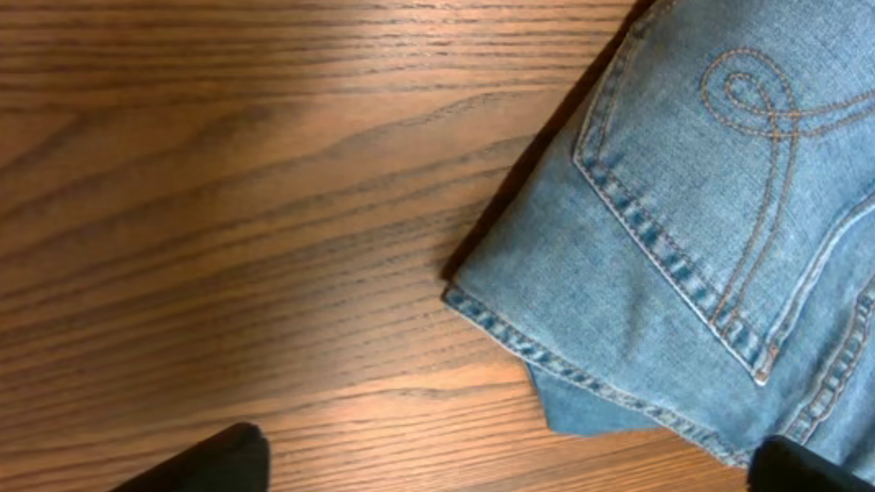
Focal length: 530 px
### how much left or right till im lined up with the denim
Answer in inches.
It comes to 3.3 in right.

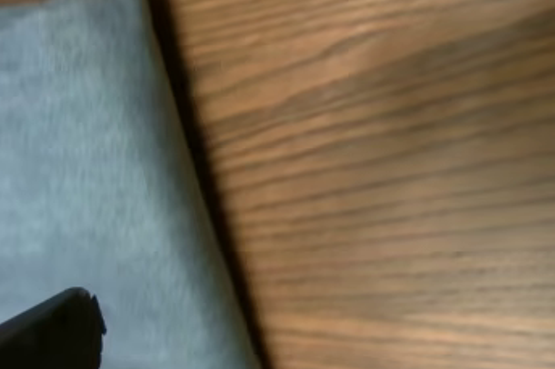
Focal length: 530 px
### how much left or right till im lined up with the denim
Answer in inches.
It comes to 6.1 in left.

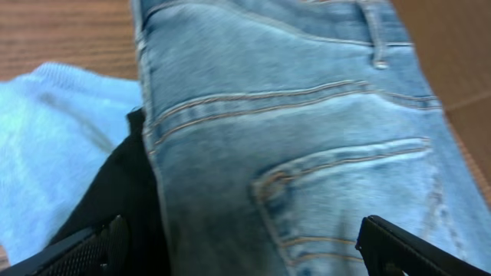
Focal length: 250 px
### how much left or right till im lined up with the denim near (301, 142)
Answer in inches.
It comes to 1.0 in right.

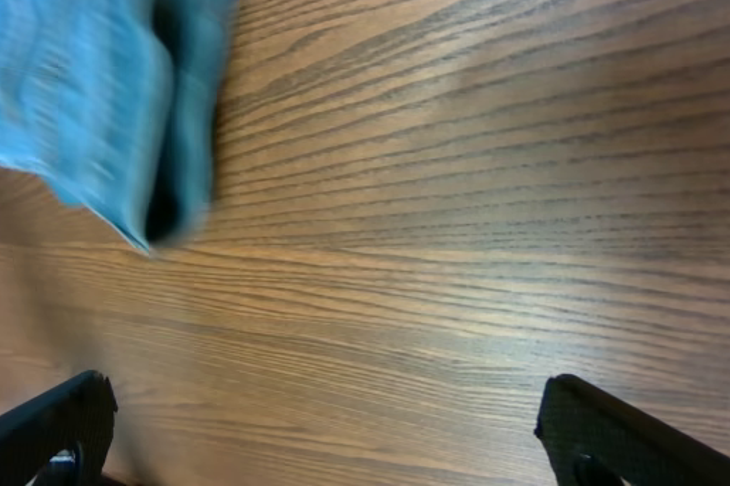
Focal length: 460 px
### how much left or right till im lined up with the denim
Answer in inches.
It comes to 6.0 in left.

